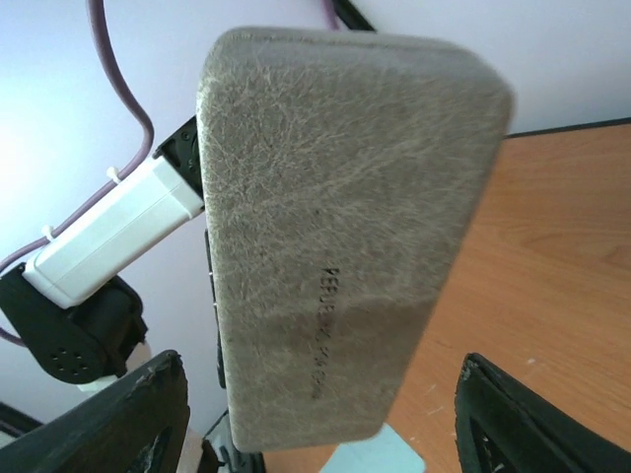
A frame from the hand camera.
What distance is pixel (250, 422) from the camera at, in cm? 14.9 cm
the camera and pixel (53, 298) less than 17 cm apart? no
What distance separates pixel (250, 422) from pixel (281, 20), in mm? 786 mm
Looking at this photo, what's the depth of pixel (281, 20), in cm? 75.7 cm
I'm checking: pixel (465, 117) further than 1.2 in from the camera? yes
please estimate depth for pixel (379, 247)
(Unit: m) 0.096 m
